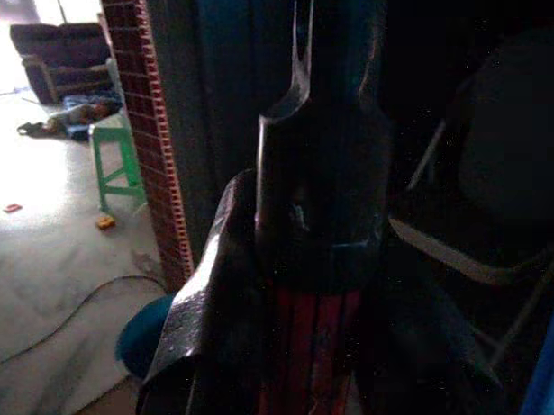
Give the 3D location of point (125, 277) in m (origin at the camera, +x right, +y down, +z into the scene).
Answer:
(-0.541, 0.251, 1.313)

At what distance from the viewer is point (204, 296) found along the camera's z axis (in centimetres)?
6.2

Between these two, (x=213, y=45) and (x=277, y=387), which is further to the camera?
(x=213, y=45)

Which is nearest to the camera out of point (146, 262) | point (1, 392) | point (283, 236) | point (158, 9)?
point (283, 236)

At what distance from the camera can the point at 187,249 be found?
1008 mm

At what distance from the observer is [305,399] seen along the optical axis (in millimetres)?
72

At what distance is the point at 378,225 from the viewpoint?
0.061 m

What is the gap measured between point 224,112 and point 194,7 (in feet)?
0.760

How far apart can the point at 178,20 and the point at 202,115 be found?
0.212 m

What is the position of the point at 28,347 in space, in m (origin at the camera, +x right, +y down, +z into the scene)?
(-0.722, 0.408, 1.067)

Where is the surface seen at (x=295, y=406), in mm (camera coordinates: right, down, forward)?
(4, 39, 73)

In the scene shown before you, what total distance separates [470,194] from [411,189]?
0.147 meters

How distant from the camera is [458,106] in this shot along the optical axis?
3.332 feet

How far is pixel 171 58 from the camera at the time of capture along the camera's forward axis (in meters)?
0.796

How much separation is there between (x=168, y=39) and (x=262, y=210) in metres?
0.831

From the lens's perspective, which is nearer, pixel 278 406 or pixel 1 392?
pixel 278 406

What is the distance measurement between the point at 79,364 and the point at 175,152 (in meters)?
0.653

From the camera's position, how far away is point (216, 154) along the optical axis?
0.935m

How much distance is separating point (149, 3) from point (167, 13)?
38 mm

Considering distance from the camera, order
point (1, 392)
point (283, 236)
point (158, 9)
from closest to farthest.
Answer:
point (283, 236)
point (158, 9)
point (1, 392)

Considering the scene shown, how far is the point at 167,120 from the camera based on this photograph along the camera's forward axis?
0.839 m

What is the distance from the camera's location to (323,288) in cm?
6.1

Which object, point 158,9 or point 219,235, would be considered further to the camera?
point 158,9
